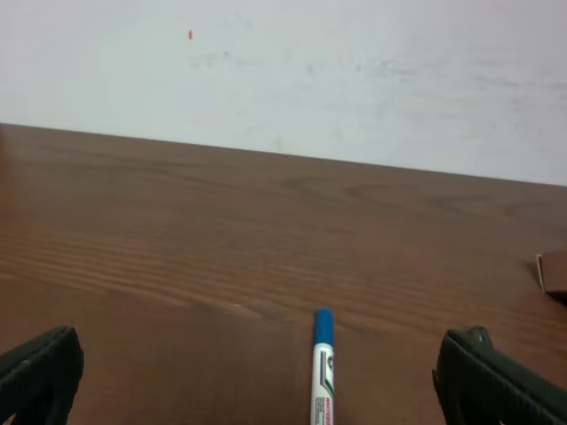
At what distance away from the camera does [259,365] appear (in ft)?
0.93

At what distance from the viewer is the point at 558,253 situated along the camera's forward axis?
1.241 ft

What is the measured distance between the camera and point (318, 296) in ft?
1.16

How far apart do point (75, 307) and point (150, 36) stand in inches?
17.03

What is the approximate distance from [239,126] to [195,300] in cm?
36.2

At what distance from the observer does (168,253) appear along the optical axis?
388 millimetres

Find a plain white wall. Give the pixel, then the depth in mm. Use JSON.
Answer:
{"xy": [347, 71], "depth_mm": 559}

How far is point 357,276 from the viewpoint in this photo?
0.38m

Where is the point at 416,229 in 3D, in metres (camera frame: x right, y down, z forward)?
(0.157, 0.020, 0.467)

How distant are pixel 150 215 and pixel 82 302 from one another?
0.15m

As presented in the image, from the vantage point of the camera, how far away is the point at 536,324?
1.147 feet

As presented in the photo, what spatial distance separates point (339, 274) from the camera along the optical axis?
0.38 metres

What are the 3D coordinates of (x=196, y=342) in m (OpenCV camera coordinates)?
(-0.068, 0.102, 0.295)

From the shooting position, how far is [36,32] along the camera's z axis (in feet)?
1.93

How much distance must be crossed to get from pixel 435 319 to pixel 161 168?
0.41 meters

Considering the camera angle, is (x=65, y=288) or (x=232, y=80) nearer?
(x=65, y=288)

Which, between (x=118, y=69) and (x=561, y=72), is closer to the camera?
(x=561, y=72)

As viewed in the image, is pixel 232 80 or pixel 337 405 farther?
pixel 232 80
